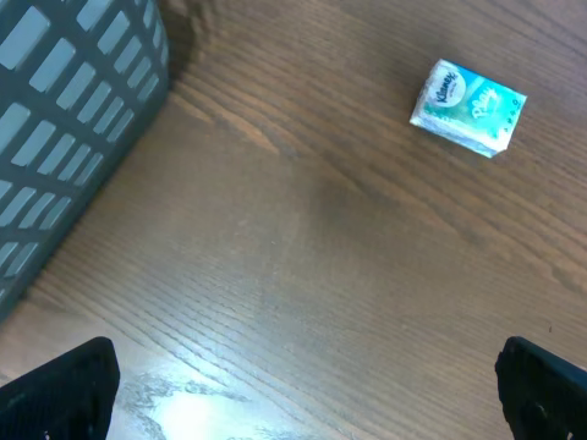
Question: If the goal is to get the grey basket at <38, 73> farther from the photo's vertical midline, should I tap its right or left side?
Answer: right

Question: Which side border of the image, left or right, has more space between it and the grey basket at <38, 73>?
Answer: right

Question: In a right-to-left scan of the image, is the teal pack met after or before the midpoint?
Answer: before

